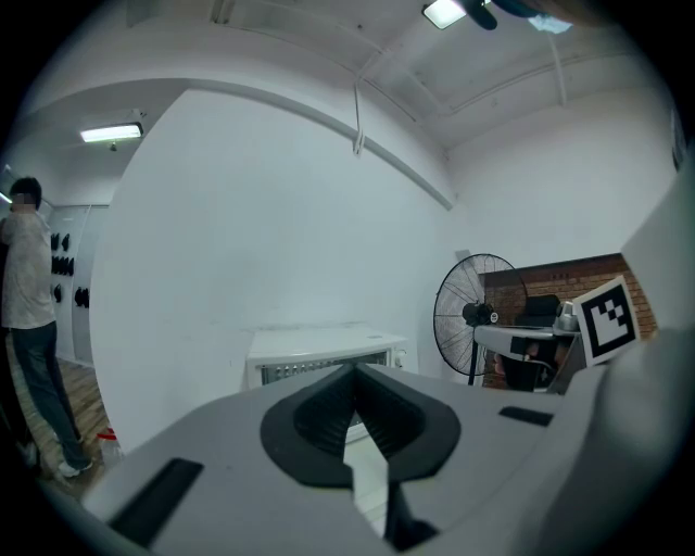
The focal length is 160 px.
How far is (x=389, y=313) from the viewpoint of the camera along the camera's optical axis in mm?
834

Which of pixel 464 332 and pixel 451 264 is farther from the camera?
pixel 451 264

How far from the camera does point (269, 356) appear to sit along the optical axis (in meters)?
0.284

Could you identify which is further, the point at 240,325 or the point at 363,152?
the point at 363,152

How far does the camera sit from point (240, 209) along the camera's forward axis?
487 mm

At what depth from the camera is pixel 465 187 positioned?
1495mm

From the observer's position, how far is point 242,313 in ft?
1.541

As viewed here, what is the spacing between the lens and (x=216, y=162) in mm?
432

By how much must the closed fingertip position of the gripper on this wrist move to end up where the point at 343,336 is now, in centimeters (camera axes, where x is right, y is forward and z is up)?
(-2.7, 38.3, -12.3)

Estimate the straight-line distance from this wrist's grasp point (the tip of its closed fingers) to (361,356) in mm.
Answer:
318

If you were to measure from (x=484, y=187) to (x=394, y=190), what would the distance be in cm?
129.4

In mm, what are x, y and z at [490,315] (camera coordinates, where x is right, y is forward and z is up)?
(849, 802, -219)

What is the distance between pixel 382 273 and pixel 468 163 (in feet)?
6.445

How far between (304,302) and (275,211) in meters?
0.361

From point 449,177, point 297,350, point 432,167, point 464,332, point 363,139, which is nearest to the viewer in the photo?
point 297,350

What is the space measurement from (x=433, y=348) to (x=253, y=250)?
4.091 feet

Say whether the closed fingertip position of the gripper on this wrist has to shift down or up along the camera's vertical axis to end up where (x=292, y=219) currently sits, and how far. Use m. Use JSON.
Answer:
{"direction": "up", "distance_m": 0.284}

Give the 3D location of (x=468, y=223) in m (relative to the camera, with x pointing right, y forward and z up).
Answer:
(1.233, 1.438, 0.586)

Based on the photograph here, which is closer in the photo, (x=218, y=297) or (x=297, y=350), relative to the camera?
(x=297, y=350)

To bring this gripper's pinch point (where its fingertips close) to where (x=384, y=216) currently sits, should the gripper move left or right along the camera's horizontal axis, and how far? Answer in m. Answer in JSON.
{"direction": "right", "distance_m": 0.194}

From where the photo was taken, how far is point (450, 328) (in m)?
0.870

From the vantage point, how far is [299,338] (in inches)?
17.46

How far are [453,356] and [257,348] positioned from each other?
1023mm

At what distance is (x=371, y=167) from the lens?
0.892 m

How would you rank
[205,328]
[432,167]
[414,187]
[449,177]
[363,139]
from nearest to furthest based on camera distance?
[205,328] → [363,139] → [414,187] → [432,167] → [449,177]

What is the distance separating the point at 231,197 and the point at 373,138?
0.921 meters

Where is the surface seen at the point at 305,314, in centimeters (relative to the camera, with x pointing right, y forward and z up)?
(-16.3, 58.9, -13.0)
